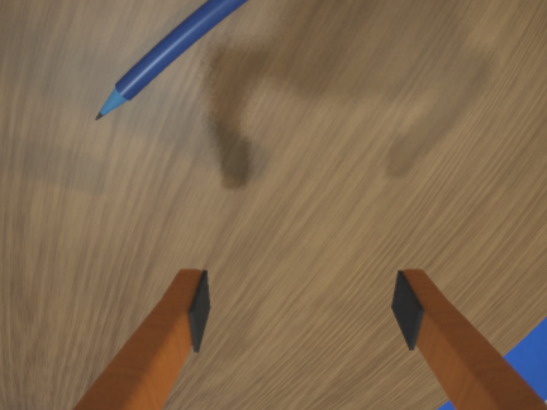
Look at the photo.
**Question:** Quick one: depth of the pen at (220, 9)? No need to be exact. Reply in plain English.
**Answer:** About 5 in from the camera.

**Question:** Point (180, 147): more than 10 in from the lens or not?
**Answer:** No.

**Question:** How far away does point (515, 24) sit from the point where this was shot? No need to be exact. Reply in plain English.
**Answer:** 6 in from the camera.

**Question:** From the camera's point of view, is point (479, 162) more than 4 in away?
**Answer:** Yes.

**Question:** Report the point-to-point distance between point (80, 251) and the pen at (220, 9). No need to be exact. Reply in plain English.
**Answer:** Looks like 6 in.

**Question:** From the camera, how far is point (399, 139)? No need to be exact. Reply in plain English.
**Answer:** It's roughly 7 in from the lens.

**Question:** Checking: how far is point (80, 251) from my camera right now? No need to be exact. Reply in plain English.
**Answer:** 8 in from the camera.

**Question:** What's the distance between point (479, 162) and point (377, 106)? No need to be exact. Reply in plain English.
**Answer:** Close to 3 in.

